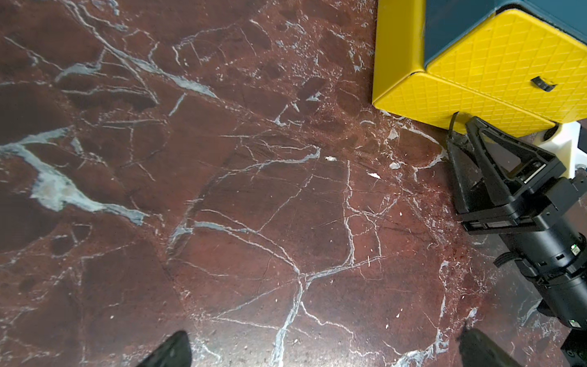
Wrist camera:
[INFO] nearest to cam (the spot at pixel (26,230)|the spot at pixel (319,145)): The spot at pixel (26,230).
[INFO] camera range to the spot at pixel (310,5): 27.7 centimeters.
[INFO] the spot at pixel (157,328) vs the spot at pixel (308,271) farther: The spot at pixel (308,271).
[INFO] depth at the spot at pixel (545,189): 21.6 centimeters.
